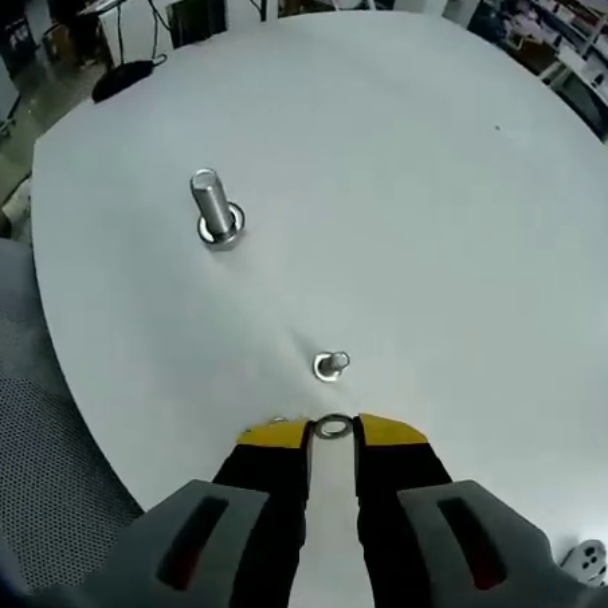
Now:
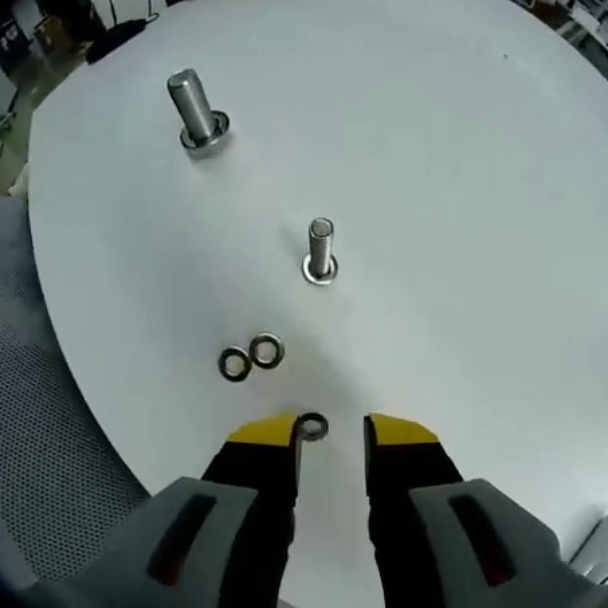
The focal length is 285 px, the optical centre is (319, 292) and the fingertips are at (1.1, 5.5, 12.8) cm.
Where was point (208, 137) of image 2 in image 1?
[226, 233]
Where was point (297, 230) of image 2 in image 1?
[307, 331]
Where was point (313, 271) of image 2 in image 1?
[322, 371]
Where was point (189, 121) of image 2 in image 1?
[209, 219]
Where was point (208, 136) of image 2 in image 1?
[226, 232]
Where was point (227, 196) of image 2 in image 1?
[243, 293]
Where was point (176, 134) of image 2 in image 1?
[192, 221]
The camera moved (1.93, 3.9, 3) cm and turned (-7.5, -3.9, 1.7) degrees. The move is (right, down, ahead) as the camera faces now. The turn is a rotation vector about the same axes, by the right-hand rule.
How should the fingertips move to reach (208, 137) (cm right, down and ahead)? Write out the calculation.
Same point in image 1: (226, 233)
Lens distortion: too large to triangulate
Depth ≈ 16.2 cm
Right of the camera ≈ -7.5 cm
Down from the camera ≈ -10.5 cm
From the fingertips = (right, down, depth) - fingertips = (-7.5, -10.5, 16.2) - (1.1, 5.5, 12.8) = (-8.6, -16.0, 3.4) cm
Between the fingers? no
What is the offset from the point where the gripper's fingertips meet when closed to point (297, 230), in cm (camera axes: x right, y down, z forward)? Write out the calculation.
Same point in image 1: (307, 331)
Lens distortion: small
With the camera's turn undone = (307, 331) rotated by (7.5, 3.9, -1.7) degrees = (327, 293)
Parallax in y = 293 - 230 = 63 px
Pixels from centre = 293 - 292 = 1 px
Depth = (focal length · move down - pixels from centre · move ahead) / parallax = (285 · 3.9 - 1 · 3) / 63 = (1111.5 - 3) / 63 = 1108.5 / 63 = 17.6 cm
Right of the camera = (x - centre x) · depth / focal length = (297 - 319) · 17.6 / 285 = -1.4 cm
Down from the camera = (y - centre y) · depth / focal length = (230 - 292) · 17.6 / 285 = -3.8 cm
From the fingertips = (right, down, depth) - fingertips = (-1.4, -3.8, 17.6) - (1.1, 5.5, 12.8) = (-2.5, -9.3, 4.8) cm
Between the fingers? no
